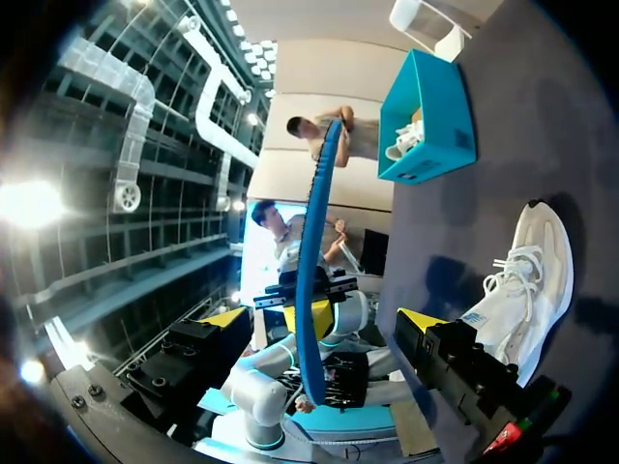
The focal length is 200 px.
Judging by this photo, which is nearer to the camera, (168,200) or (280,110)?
(280,110)

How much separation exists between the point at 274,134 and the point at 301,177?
2.192 feet

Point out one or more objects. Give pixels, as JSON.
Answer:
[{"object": "insole", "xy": [314, 260]}]

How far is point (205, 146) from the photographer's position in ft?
14.66

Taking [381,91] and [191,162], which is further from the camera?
[191,162]

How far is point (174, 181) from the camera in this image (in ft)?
12.52

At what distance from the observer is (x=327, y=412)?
5.655 ft

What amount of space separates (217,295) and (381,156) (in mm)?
6626

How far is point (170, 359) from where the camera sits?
0.05 m

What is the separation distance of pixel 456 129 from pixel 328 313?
43.0 centimetres

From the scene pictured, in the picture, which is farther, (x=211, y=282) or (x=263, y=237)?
(x=211, y=282)

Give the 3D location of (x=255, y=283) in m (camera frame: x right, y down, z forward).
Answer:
(-0.658, 0.448, 1.878)

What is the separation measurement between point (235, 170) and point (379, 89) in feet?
17.25

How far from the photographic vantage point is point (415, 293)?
1.948 ft

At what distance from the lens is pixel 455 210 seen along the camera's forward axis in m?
0.42

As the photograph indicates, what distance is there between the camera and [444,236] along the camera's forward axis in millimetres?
465

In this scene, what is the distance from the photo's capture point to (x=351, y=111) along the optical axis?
140.0 cm

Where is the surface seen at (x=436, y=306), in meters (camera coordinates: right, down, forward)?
(0.297, 0.181, 0.453)
